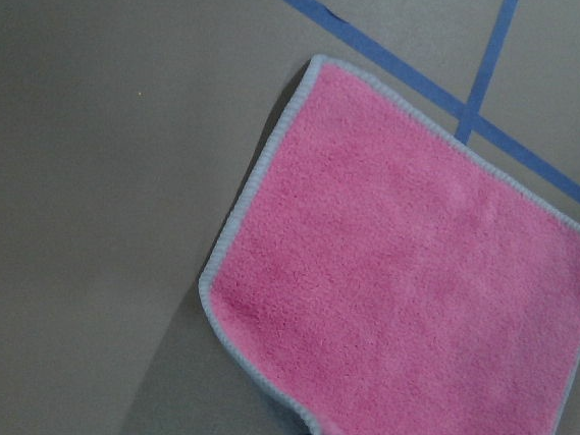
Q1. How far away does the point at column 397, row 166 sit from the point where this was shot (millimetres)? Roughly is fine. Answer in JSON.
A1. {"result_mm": 250}

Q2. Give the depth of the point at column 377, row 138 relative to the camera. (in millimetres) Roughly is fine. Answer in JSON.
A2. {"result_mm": 246}

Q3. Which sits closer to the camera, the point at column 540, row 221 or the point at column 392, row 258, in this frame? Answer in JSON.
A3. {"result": "point at column 392, row 258"}

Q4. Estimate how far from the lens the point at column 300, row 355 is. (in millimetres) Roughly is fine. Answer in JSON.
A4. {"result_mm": 233}

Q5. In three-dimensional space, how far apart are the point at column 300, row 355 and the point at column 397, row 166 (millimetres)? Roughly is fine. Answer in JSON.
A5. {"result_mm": 109}

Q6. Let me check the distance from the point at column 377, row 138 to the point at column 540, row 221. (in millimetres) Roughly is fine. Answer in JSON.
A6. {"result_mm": 124}

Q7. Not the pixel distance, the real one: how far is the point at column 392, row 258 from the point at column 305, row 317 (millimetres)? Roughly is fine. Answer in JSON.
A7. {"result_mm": 57}

